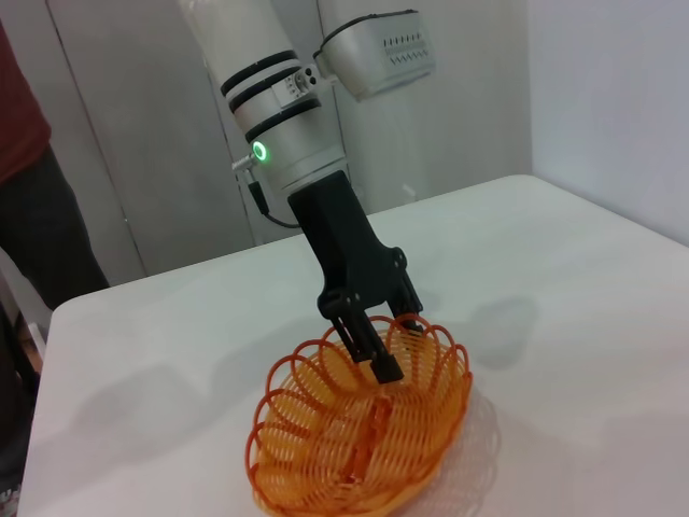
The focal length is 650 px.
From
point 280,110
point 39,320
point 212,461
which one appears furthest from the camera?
point 39,320

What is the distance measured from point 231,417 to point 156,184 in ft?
5.148

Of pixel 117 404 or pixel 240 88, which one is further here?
pixel 117 404

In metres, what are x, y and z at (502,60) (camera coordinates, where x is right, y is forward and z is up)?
(0.230, 1.002, 0.305)

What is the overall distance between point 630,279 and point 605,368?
138mm

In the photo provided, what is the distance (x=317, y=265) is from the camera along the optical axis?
0.705 m

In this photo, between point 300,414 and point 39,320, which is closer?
point 300,414

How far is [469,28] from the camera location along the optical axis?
1065 mm

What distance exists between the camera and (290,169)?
387 millimetres

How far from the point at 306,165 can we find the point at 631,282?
35.0 centimetres

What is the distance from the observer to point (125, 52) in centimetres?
174.3

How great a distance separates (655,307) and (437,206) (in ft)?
1.034

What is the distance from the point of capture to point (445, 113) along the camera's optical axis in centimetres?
124.9

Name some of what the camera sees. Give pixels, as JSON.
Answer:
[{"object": "dark red shirt", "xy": [22, 163]}, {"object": "yellow basket", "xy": [355, 431]}]

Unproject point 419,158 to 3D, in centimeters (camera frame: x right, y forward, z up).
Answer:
(14.9, 143.6, 22.4)

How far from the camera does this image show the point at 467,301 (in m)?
0.597

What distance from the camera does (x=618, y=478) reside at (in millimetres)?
393

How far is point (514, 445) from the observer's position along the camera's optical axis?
0.428m
